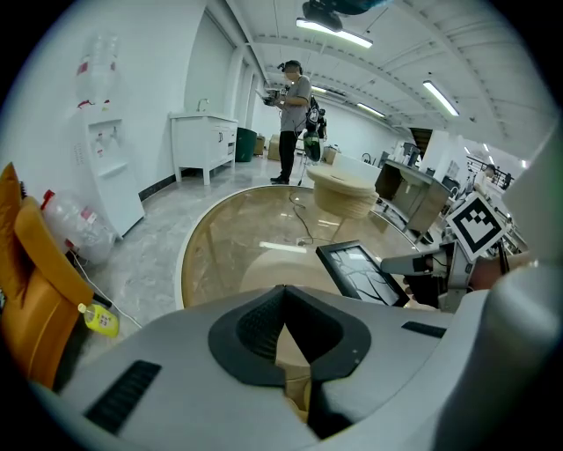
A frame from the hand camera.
- more remote of point (169,219) and point (250,145): Point (250,145)
- depth reading for point (244,148): 2.381 m
- more remote of point (186,281) and point (401,210): Point (401,210)
- measured distance point (205,121) to point (186,281): 1.540 m
- point (266,198) distance from viewpoint: 0.458 m
- distance from camera to point (205,121): 1.031 m
